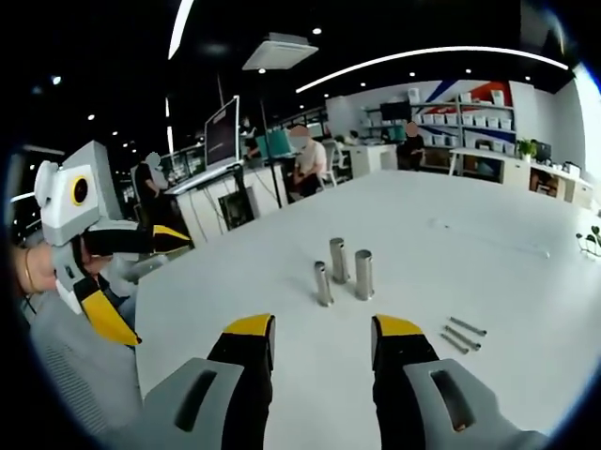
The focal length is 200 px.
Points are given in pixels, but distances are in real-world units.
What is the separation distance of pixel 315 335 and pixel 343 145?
4054mm

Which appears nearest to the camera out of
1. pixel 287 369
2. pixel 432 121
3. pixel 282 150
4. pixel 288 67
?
pixel 287 369

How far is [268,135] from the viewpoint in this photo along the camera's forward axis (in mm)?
1635

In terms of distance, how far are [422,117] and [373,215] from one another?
5.136 metres

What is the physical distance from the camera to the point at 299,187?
7.612 ft

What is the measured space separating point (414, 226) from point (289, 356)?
343 mm

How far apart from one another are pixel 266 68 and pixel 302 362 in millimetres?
3995

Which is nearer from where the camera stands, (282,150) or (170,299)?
(170,299)

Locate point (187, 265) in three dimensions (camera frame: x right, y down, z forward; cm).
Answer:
(-27.8, 8.2, 37.6)

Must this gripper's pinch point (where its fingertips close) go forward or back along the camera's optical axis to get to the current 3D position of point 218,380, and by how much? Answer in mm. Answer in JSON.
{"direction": "back", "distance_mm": 77}

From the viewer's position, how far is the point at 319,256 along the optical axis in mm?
341

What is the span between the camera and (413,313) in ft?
0.629

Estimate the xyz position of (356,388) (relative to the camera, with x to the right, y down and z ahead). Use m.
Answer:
(0.038, 0.139, 0.129)

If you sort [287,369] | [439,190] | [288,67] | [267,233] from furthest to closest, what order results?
[288,67] → [439,190] → [267,233] → [287,369]

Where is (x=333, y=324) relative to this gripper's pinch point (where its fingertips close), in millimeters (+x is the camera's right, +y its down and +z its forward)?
(20, 46, 79)

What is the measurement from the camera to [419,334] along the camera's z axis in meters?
0.077

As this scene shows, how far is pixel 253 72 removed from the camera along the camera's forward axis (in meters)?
2.751

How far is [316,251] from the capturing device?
358 millimetres

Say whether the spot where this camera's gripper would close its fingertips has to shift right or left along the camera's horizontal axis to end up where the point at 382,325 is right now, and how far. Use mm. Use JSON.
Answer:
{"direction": "right", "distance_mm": 32}

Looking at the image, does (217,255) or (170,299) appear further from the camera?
(217,255)

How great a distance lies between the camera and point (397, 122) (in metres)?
3.444

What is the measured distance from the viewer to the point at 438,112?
3572mm

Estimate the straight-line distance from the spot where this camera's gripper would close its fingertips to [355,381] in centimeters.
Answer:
8.2

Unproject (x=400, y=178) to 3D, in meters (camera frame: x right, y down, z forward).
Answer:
(0.383, -0.218, 0.785)

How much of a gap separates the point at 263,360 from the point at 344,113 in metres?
6.176

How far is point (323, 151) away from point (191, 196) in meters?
1.590

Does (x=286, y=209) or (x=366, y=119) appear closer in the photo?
(x=286, y=209)
